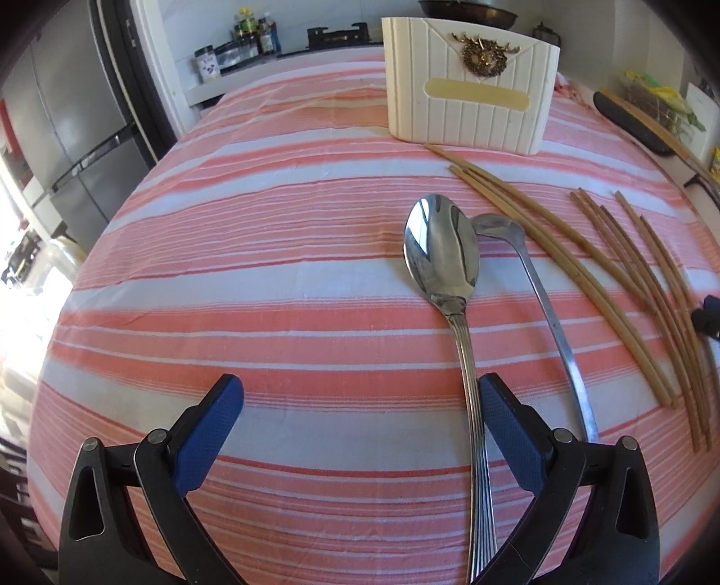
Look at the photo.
Q: Please report the distance between the lens and the spot at pixel (473, 356).
1) 115 millimetres
2) 218 millimetres
A: 1
Q: Please report the distance between the lens and the spot at pixel (338, 240).
1) 461 millimetres
2) 326 millimetres
3) 230 millimetres
4) 163 millimetres
A: 4
Q: Please report the distance between the lens and the spot at pixel (170, 205).
1) 146 millimetres
2) 97 millimetres
3) 65 millimetres
4) 219 millimetres
A: 4
Q: Please report the distance between the lens and the spot at pixel (552, 371).
1) 60 millimetres
2) 183 millimetres
3) 321 millimetres
4) 105 millimetres
A: 4
Q: Please report the distance between the lens and the spot at pixel (509, 446).
1) 74 millimetres
2) 148 millimetres
A: 1
Q: Please report the distance between the lens and the spot at pixel (141, 258).
1) 97 millimetres
2) 181 millimetres
A: 2
